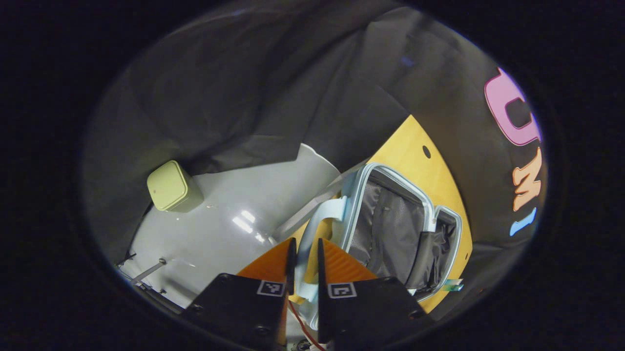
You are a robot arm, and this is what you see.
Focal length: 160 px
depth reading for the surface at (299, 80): 472 mm.
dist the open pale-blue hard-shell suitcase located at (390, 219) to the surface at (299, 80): 577 mm.
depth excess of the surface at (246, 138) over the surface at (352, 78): 168 mm.
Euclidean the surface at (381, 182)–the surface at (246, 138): 652 mm.
